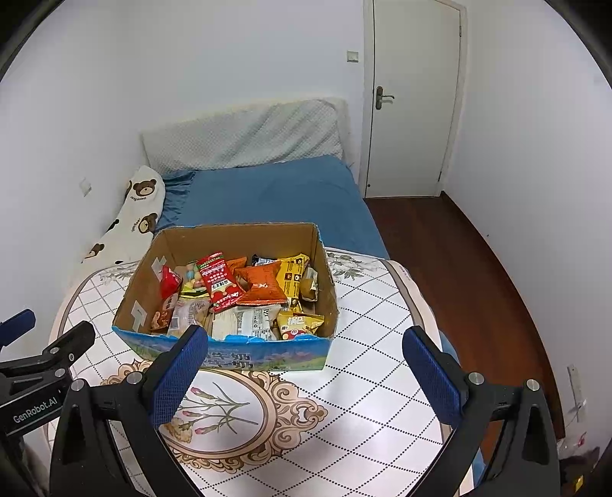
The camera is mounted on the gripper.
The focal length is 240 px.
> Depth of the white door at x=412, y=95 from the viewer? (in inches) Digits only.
52.2
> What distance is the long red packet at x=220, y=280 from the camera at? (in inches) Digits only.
16.1
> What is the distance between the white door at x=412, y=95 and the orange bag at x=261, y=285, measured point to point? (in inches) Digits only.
71.5
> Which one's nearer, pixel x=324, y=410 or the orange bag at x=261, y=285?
pixel x=324, y=410
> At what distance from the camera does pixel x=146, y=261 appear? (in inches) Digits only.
14.6
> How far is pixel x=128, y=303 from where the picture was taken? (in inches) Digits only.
11.9
